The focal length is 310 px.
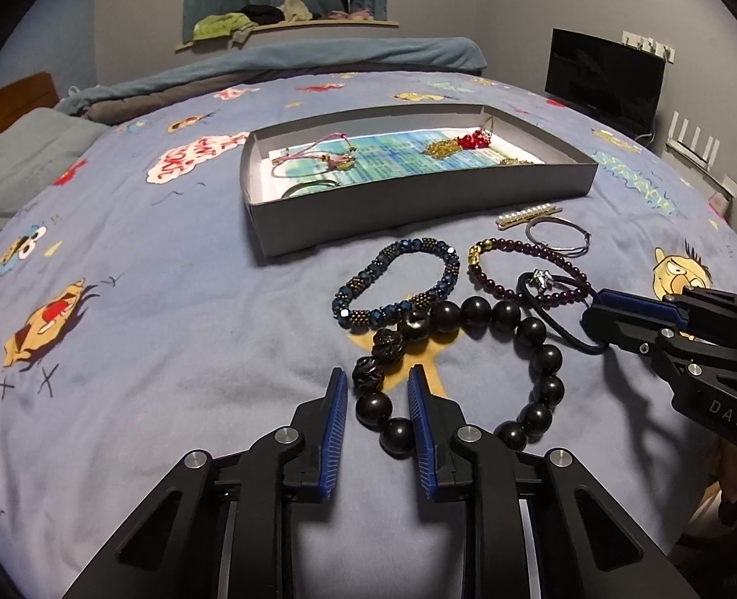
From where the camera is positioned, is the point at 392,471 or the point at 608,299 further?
the point at 608,299

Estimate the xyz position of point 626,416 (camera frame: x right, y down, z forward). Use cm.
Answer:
(12.0, 5.5, 9.7)

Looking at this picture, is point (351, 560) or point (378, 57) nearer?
point (351, 560)

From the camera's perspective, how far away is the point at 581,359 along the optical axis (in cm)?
11.9

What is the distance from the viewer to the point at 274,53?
2.663 feet

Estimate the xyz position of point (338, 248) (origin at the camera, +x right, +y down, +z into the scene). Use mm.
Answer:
(-17, -29, 171)

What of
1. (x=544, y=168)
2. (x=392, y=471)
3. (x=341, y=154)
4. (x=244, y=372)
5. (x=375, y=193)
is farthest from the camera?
(x=341, y=154)

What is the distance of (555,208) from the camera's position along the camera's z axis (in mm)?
196

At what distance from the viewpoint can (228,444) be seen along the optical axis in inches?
3.76

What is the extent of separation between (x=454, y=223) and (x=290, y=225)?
101mm

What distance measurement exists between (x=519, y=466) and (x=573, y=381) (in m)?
0.072

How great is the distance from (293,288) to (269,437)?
87 mm

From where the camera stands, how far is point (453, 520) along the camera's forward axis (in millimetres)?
80

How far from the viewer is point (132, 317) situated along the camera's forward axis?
13.3 cm

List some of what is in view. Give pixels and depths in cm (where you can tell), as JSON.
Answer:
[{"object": "big black bead bracelet", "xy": [477, 361]}, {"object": "blue bead bracelet", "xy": [394, 282]}, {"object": "dark screen", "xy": [605, 81]}, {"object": "grey tray", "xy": [419, 199], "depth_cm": 17.5}]

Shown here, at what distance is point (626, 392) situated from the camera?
0.104 meters

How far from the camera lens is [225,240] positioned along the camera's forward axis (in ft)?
0.609

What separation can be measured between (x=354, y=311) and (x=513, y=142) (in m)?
0.306
